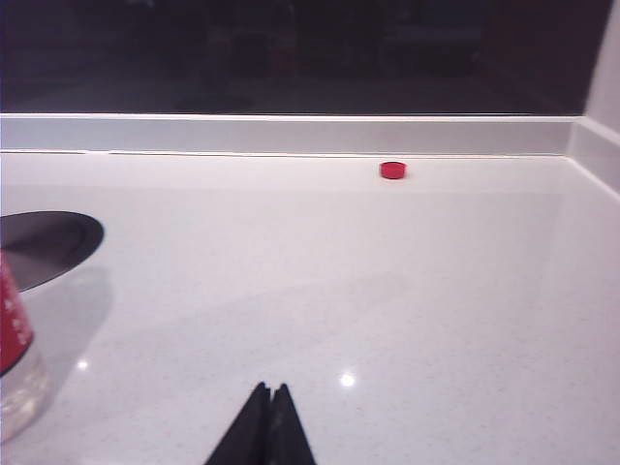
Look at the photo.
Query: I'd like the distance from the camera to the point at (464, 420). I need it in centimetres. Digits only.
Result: 23.0
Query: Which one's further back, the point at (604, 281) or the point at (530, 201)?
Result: point at (530, 201)
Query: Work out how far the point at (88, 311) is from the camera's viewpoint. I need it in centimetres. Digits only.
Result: 31.2
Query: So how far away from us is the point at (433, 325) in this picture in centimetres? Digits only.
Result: 30.0
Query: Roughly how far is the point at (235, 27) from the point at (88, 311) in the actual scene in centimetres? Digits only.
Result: 45.1
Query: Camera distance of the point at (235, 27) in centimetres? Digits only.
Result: 60.8
